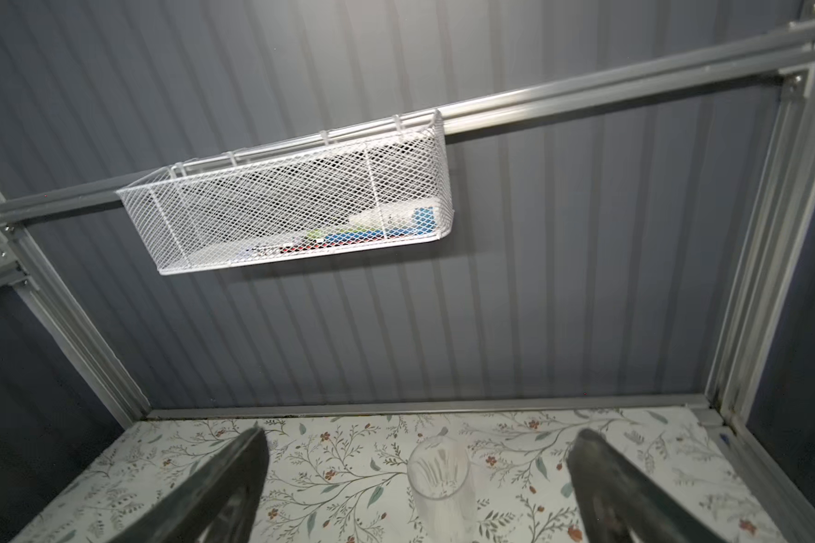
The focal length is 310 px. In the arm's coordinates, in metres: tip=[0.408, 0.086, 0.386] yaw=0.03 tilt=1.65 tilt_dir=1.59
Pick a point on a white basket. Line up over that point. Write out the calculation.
White basket: pixel (363, 192)
Going straight down, the gripper lands: below the image
Gap right in the image ~ -0.053 m
Gap up in the image ~ 0.285 m
Image right, in the arm's axes = (cos(yaw), sin(yaw)) = (cos(0.03), sin(0.03)) = (1.000, 0.030)
Image up, in the arm's axes = (-sin(yaw), cos(yaw)) = (-0.030, 1.000)
Move = gap right * image right + gap up * image up = -0.053 * (1.000, 0.030) + 0.285 * (-0.030, 1.000) = (-0.062, 0.283) m
Goal = tip + move = (0.408, 0.086) + (-0.062, 0.283) = (0.346, 0.369) m
Length of the move = sqrt((-0.062)**2 + 0.283**2) = 0.290 m
Already lined up (within 0.02 m)? 0.290 >= 0.02, so no
